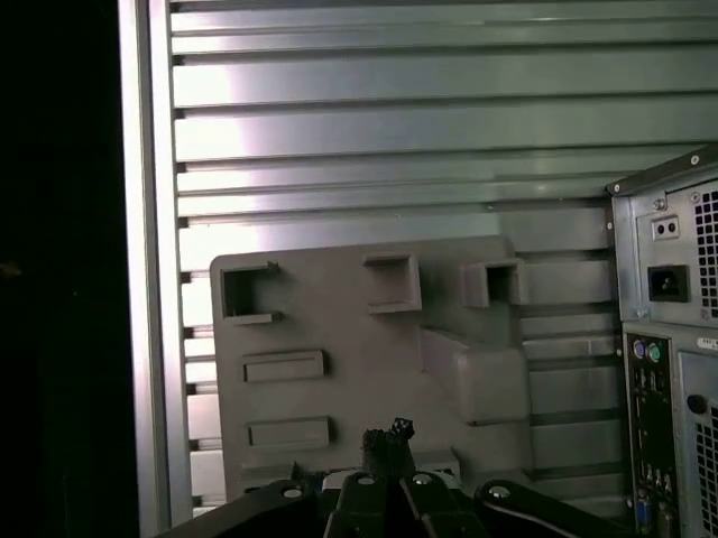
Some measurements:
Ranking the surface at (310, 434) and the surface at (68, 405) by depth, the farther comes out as the surface at (68, 405).
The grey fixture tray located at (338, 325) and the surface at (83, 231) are 1.015 m apart.
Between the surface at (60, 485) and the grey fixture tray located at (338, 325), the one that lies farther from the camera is the surface at (60, 485).
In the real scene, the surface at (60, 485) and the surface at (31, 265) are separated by 0.534 m, point to point.
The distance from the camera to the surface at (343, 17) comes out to 0.326 m.
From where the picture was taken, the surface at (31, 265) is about 1.071 m away.
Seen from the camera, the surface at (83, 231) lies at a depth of 1.074 m.
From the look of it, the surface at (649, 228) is 0.305 m from the camera.
